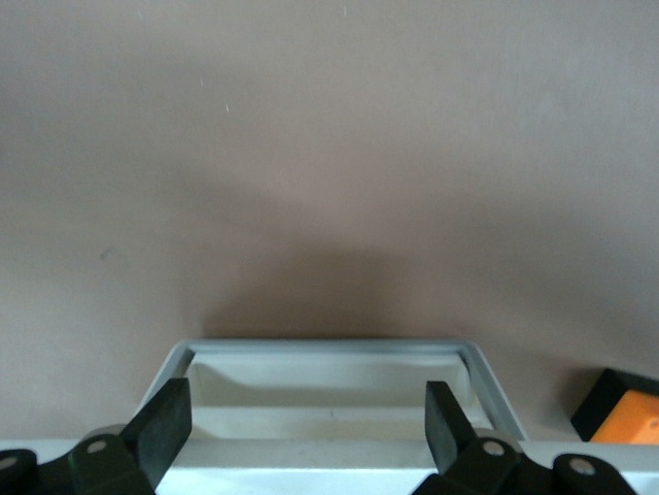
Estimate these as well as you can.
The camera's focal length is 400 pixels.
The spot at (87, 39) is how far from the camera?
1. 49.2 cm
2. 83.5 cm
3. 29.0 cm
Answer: 3.
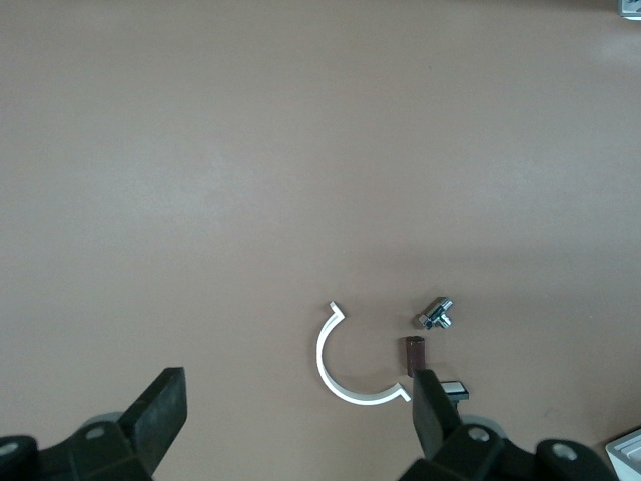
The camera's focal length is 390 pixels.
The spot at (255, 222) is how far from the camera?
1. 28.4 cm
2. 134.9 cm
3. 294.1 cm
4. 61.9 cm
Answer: 4.
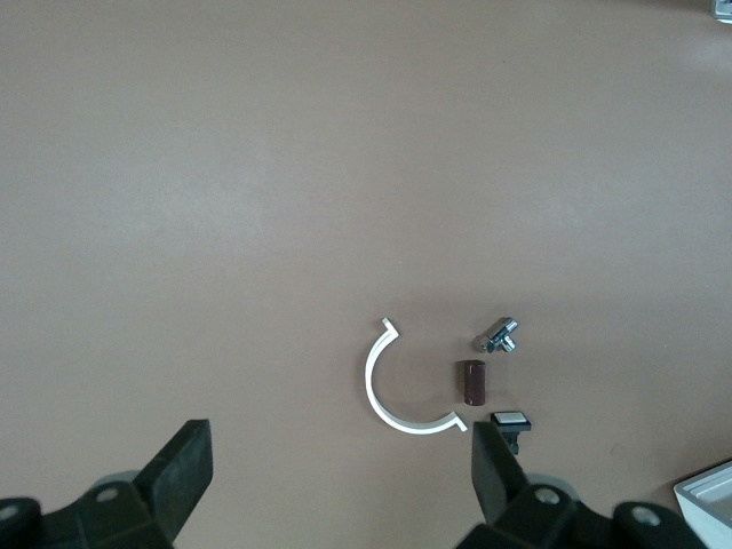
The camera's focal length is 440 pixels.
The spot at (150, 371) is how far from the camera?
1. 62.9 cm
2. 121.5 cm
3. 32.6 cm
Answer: 1.
